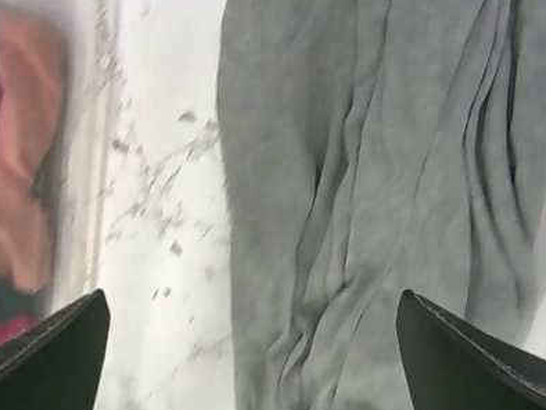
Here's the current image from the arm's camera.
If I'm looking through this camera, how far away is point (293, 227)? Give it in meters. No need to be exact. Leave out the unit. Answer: 0.34
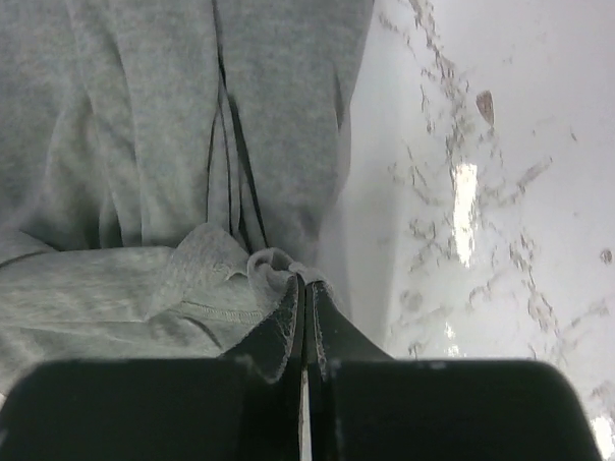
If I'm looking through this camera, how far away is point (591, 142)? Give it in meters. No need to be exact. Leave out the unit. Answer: 0.18
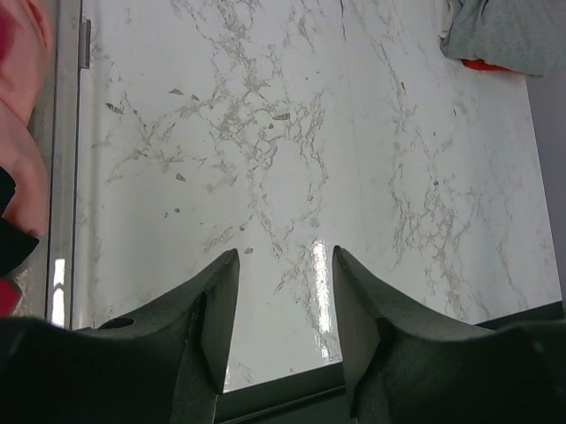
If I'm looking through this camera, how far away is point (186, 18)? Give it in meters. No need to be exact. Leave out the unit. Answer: 0.38
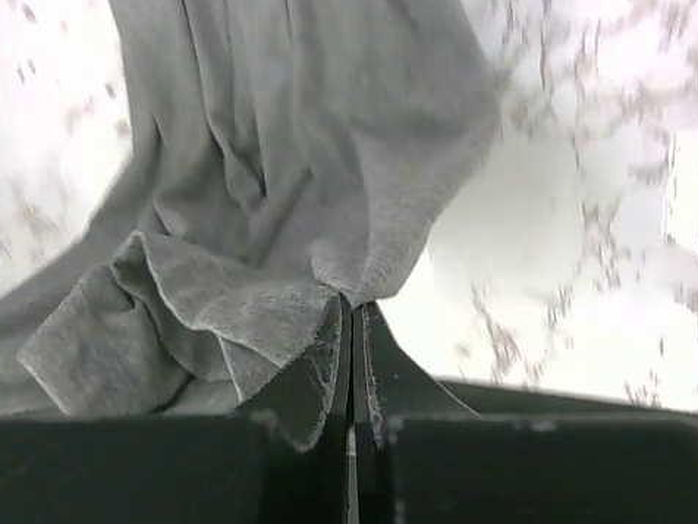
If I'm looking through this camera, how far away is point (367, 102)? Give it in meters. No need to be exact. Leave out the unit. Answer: 0.27
